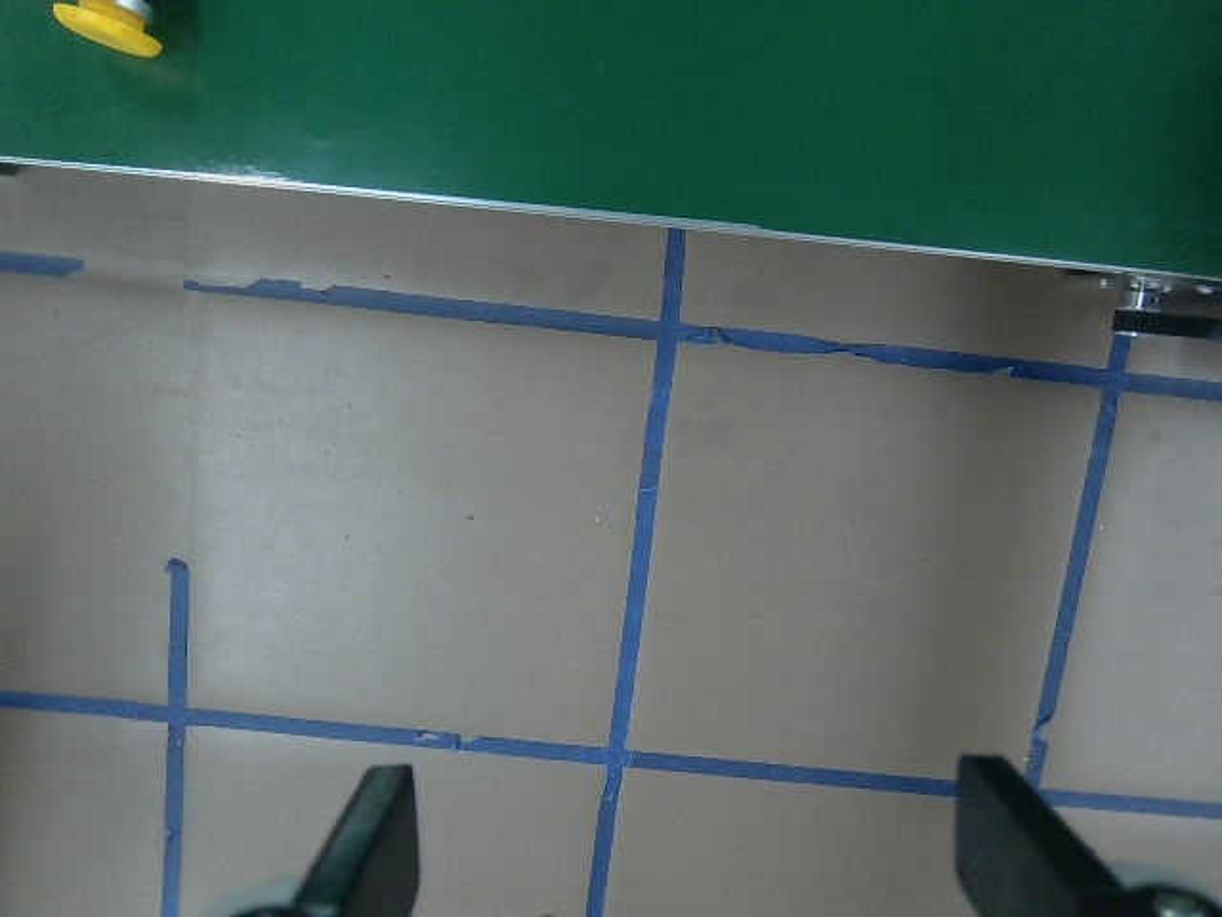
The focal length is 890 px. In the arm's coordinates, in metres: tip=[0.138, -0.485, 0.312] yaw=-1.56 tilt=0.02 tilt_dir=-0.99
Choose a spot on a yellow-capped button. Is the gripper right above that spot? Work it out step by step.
Yellow-capped button: pixel (128, 39)
Going straight down, the gripper lands at: (631, 505)
Gap right in the picture ≈ -0.203 m
Gap up in the picture ≈ 0.210 m
Picture right, in the arm's axes = (cos(yaw), sin(yaw)) = (cos(-1.56), sin(-1.56)) = (0.011, -1.000)
Picture up, in the arm's axes = (-sin(yaw), cos(yaw)) = (1.000, 0.011)
Move = gap right × picture right + gap up × picture up = -0.203 × (0.011, -1.000) + 0.210 × (1.000, 0.011) = (0.208, 0.205) m
Target = tip + move = (0.138, -0.485) + (0.208, 0.205) = (0.346, -0.280) m
Length of the move = √(0.208² + 0.205²) = 0.292 m
Lined up (within 0.02 m)? 0.292 ≥ 0.02, so no
